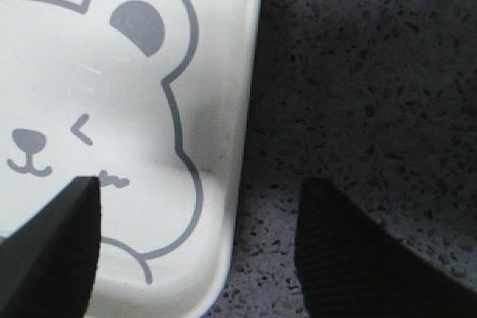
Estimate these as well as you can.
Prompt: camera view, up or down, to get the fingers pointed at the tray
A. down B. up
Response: B. up

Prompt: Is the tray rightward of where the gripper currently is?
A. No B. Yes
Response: A. No

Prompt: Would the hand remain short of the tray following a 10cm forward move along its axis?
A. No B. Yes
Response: A. No

